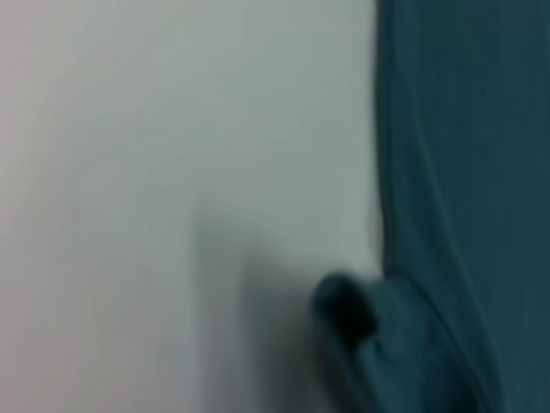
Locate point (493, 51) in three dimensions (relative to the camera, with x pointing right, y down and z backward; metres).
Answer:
(0.118, -0.084, -0.416)

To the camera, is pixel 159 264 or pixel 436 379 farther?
pixel 436 379

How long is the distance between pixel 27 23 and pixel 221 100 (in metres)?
0.064

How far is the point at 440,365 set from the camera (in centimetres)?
26.1

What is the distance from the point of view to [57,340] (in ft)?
0.548

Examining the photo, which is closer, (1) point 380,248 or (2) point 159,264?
(2) point 159,264

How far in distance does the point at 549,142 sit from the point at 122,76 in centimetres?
29.6

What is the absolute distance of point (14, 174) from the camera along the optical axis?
17.3 centimetres

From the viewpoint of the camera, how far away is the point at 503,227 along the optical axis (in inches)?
13.61

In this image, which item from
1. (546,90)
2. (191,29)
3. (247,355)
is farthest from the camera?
(546,90)

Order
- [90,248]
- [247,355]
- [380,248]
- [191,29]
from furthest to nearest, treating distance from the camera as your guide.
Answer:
[380,248]
[191,29]
[247,355]
[90,248]

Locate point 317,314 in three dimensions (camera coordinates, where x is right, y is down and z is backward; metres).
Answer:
(0.013, 0.033, -0.232)

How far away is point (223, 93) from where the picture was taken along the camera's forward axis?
237 mm

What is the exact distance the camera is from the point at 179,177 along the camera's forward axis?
0.210 metres

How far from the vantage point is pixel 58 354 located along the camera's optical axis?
0.545 ft

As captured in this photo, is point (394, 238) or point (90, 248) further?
point (394, 238)

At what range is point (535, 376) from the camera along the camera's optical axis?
1.034 ft

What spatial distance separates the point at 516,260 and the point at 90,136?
8.61 inches

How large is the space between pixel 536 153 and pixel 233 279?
254 millimetres

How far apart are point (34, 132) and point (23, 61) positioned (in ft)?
0.061

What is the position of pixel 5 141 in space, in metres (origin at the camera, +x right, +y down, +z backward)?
(-0.060, -0.015, -0.174)

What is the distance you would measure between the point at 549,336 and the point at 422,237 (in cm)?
9.8

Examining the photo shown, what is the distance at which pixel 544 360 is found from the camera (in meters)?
0.327
